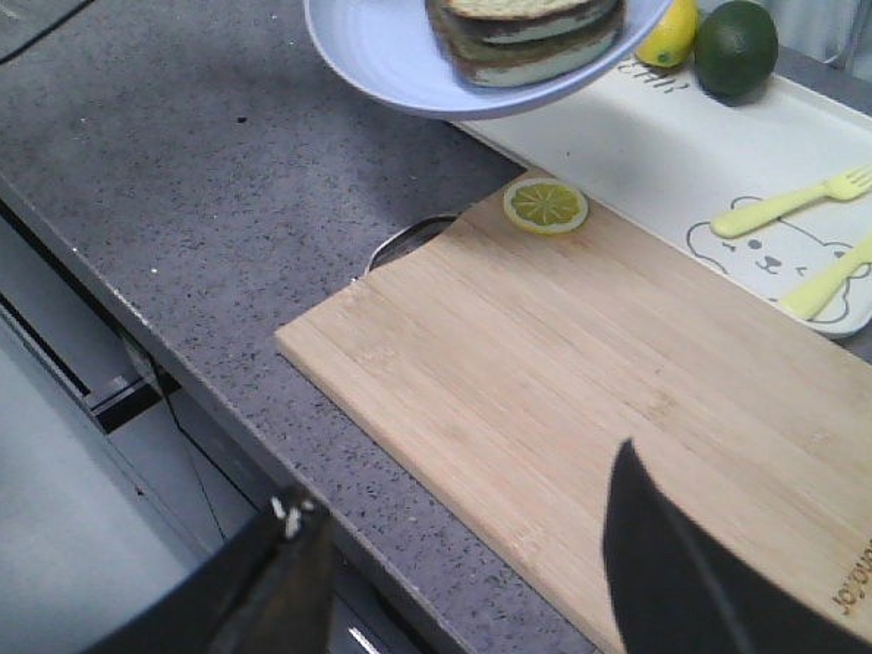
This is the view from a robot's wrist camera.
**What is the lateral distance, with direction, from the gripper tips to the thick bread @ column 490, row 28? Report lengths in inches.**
right 0.7

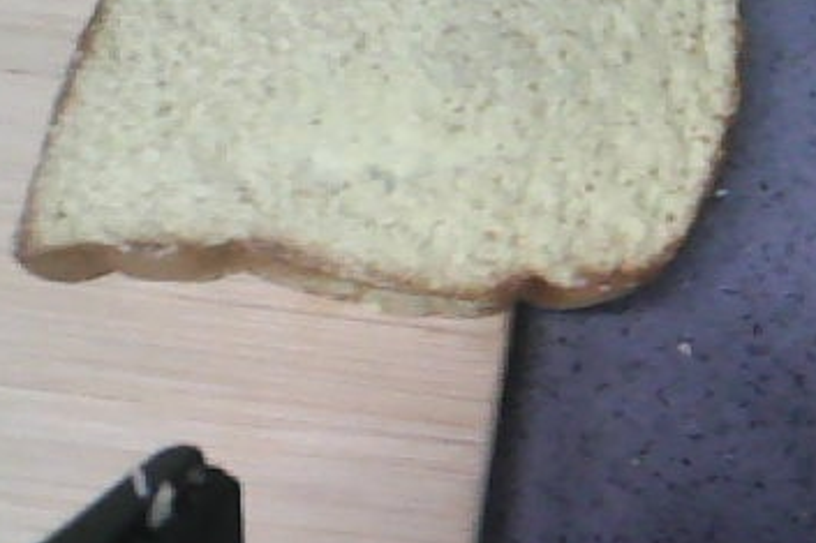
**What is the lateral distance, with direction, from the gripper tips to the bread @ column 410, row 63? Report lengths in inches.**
left 1.4

